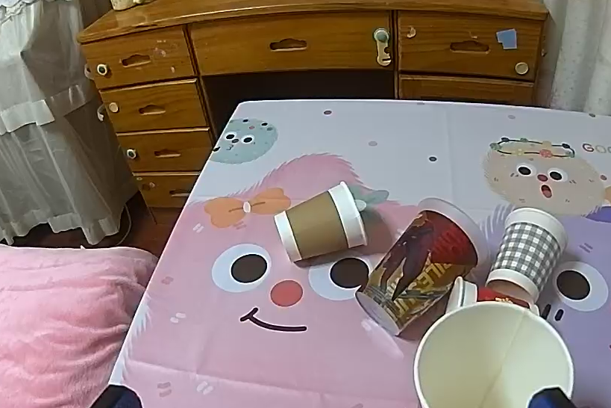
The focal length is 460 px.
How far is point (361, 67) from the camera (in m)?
1.191
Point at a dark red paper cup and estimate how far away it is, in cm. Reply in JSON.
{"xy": [487, 397], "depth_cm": 30.6}
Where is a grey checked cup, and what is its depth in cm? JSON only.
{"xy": [528, 248], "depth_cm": 46.7}
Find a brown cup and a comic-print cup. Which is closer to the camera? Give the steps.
Brown cup: at (321, 226), depth ≈ 52.8 cm
Comic-print cup: at (420, 267), depth ≈ 45.1 cm
Depths: 45.1 < 52.8
Answer: comic-print cup
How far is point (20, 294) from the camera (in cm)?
74.0
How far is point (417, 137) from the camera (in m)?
0.740
